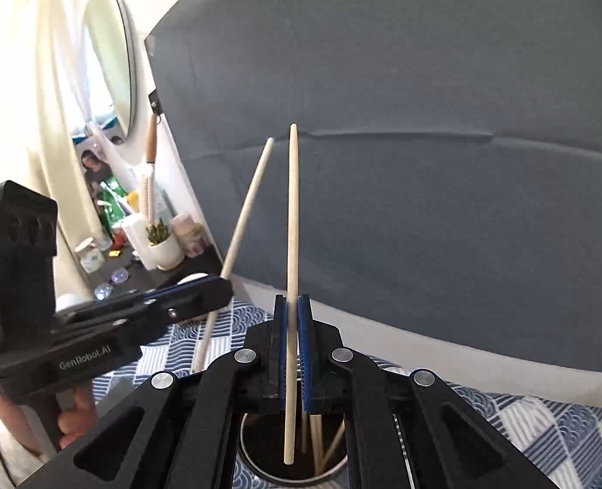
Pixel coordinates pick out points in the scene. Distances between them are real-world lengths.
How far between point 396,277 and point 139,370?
1.681 ft

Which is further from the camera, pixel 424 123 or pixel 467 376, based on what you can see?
pixel 467 376

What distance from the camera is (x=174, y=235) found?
24.49 inches

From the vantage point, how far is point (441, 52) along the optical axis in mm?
166

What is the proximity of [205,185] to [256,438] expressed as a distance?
483mm

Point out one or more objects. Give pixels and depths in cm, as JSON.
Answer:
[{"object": "dark side shelf", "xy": [148, 274], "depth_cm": 62.6}]

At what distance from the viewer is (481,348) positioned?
1.035 feet

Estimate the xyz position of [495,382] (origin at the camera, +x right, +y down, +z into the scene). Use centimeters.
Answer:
(28.5, 20.2, 27.3)

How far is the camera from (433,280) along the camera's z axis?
0.314 meters

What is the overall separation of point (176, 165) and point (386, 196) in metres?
0.505

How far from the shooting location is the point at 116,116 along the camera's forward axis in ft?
2.985

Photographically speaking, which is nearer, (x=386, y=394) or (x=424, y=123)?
(x=386, y=394)

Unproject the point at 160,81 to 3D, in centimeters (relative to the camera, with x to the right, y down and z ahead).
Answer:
(-29.3, -34.5, 42.9)

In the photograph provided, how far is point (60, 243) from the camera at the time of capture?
29.78 inches

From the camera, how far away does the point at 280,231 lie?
455 millimetres

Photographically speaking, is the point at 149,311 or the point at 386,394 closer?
the point at 386,394

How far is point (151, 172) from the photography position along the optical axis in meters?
0.513

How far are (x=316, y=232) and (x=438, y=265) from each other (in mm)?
184
